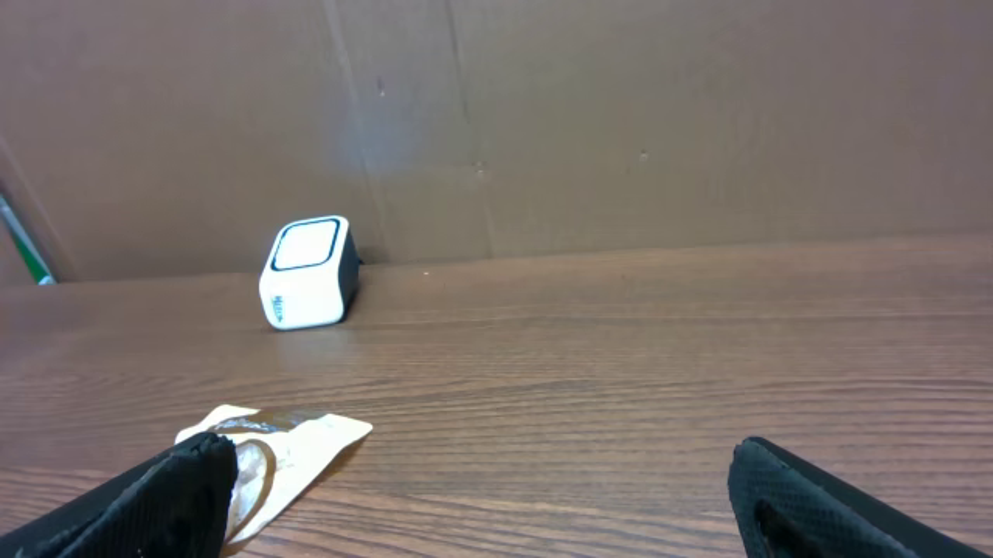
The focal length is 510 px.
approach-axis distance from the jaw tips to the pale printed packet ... 23.0 cm
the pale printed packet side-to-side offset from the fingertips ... left: 16.1 cm
